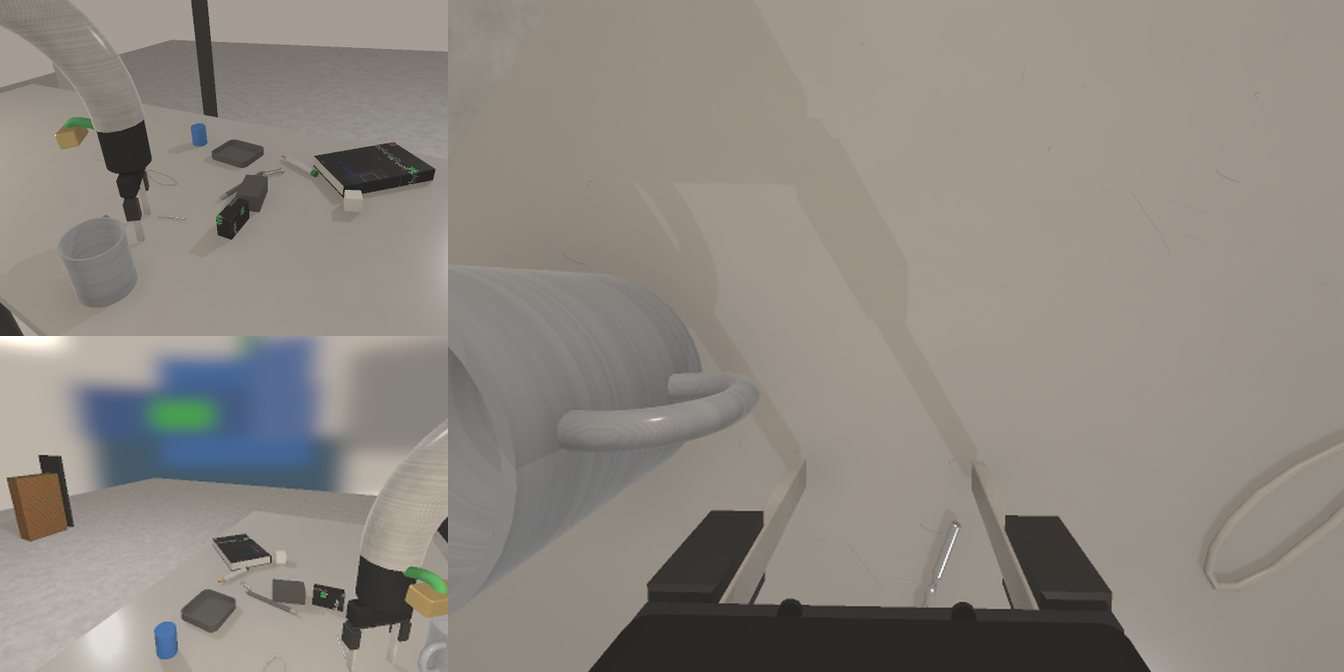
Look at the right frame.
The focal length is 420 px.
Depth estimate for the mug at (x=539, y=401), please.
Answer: 9.5 cm.
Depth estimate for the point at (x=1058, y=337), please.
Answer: 16.6 cm.
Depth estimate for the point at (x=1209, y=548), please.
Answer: 17.2 cm.
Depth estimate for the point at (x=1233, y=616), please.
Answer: 17.7 cm.
